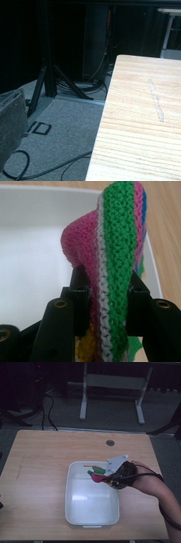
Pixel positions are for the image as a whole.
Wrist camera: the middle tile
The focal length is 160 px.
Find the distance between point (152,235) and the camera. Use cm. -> approximately 38.6 centimeters
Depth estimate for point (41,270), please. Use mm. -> approximately 280 millimeters
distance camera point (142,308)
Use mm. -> approximately 76 millimeters
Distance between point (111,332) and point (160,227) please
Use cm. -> approximately 38.7 centimeters
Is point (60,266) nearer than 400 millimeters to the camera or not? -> yes
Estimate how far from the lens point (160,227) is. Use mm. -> approximately 399 millimeters
